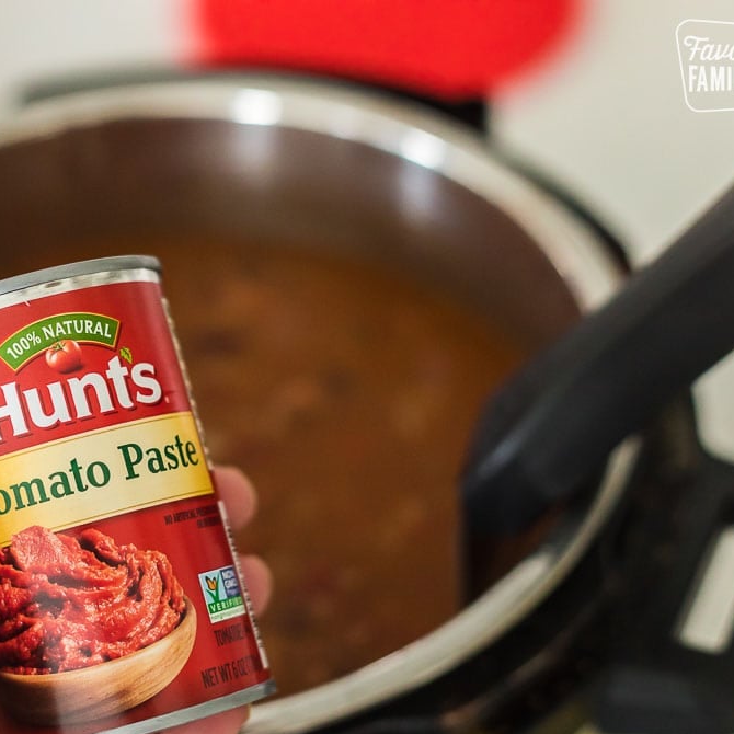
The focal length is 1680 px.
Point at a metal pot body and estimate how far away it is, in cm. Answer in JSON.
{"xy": [134, 190], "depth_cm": 50.2}
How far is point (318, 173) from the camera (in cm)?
49.0
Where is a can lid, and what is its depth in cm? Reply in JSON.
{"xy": [10, 285], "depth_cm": 30.4}
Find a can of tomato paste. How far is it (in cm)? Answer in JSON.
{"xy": [81, 508], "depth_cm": 30.3}
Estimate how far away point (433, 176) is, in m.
0.462
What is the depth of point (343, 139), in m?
0.475
